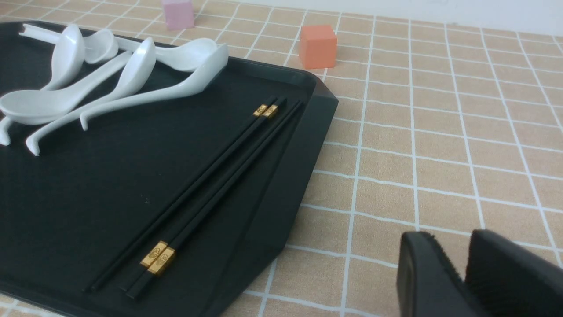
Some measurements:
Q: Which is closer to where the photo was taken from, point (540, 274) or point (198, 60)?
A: I'd say point (540, 274).
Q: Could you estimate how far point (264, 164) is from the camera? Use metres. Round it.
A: Looks like 0.32 m.
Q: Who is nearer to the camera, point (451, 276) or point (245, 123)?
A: Point (451, 276).
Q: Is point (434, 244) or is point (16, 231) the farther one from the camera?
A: My answer is point (16, 231).
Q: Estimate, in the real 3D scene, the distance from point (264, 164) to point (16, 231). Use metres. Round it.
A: Around 0.17 m, point to point.
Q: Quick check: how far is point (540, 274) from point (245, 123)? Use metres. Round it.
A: Best guess: 0.28 m.
